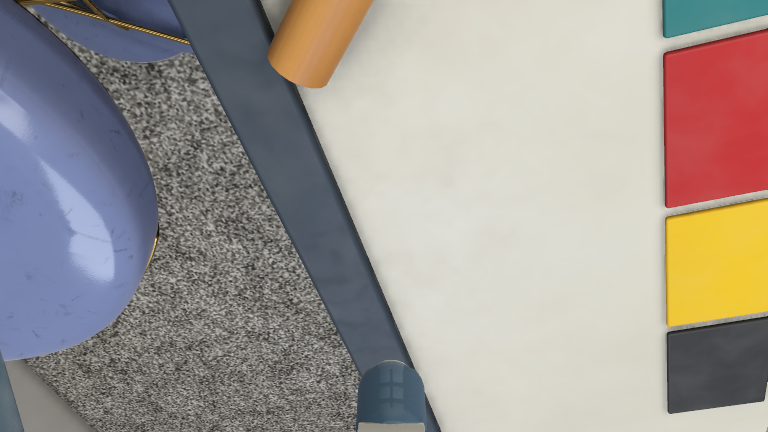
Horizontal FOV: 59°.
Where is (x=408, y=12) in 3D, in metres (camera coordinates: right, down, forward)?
(0.014, -0.120, 0.405)

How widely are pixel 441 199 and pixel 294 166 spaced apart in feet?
0.36

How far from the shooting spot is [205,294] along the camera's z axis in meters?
1.85

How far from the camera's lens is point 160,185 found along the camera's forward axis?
62.92 inches

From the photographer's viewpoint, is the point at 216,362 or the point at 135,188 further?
the point at 216,362

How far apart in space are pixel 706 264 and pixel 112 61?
1216 mm

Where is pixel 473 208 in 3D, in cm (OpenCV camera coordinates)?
(6.6, -0.6, 50.7)

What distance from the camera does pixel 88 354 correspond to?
2.04 metres

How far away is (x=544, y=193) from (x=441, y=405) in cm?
28.1

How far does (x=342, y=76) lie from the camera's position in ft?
1.43

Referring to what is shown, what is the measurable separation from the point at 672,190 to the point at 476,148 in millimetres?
145

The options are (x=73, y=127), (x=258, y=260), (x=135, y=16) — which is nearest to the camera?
(x=73, y=127)

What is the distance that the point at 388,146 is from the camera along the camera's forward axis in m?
0.47

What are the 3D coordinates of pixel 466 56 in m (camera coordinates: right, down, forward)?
(0.051, -0.099, 0.424)

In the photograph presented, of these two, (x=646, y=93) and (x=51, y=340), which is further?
(x=51, y=340)

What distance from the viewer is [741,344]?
23.73 inches

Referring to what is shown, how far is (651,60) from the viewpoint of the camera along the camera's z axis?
1.392 feet

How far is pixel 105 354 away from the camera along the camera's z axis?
203.4cm

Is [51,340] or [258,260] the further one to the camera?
[258,260]

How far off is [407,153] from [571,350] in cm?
26.8

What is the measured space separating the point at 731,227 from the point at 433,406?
32.6 centimetres

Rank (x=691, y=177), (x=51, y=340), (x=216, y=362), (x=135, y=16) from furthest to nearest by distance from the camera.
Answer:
(x=216, y=362) > (x=135, y=16) > (x=51, y=340) > (x=691, y=177)

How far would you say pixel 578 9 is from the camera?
0.40m
